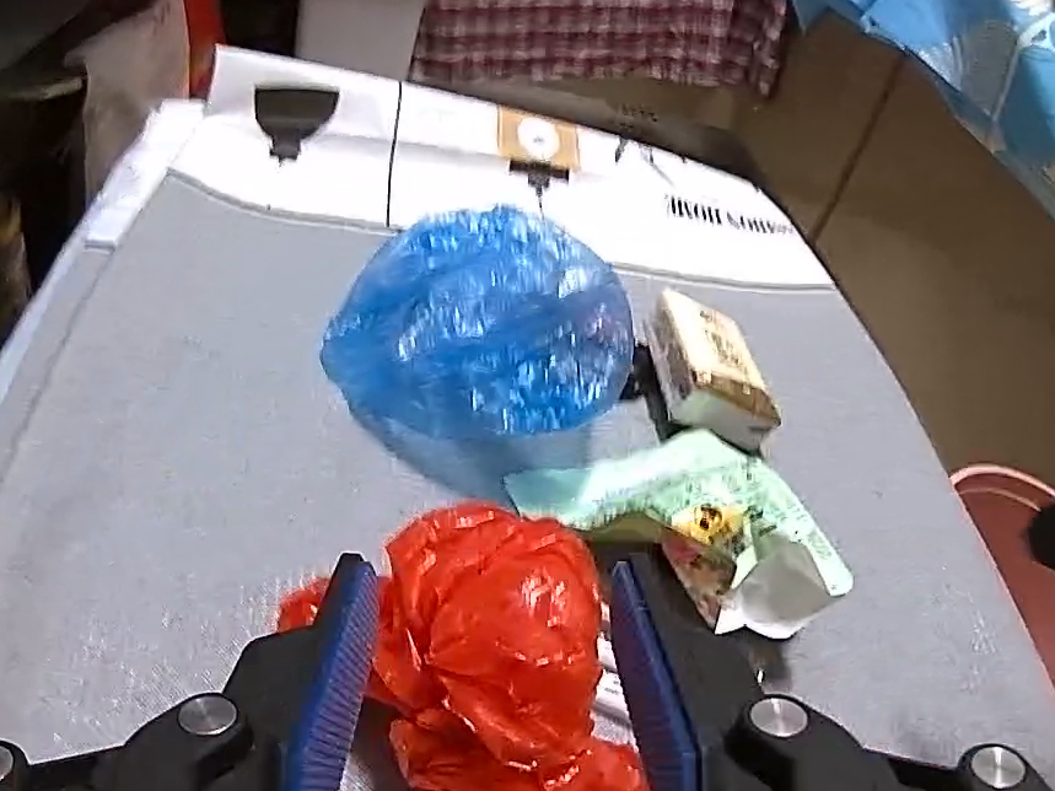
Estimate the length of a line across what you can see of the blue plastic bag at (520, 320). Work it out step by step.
Actual size ≈ 12.9 cm
Endpoints: (327, 328), (631, 317)
Apparent size = √((631 - 327)² + (328 - 317)²) = 304 px
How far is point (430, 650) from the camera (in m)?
0.170
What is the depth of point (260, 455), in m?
0.276
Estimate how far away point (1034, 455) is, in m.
0.608
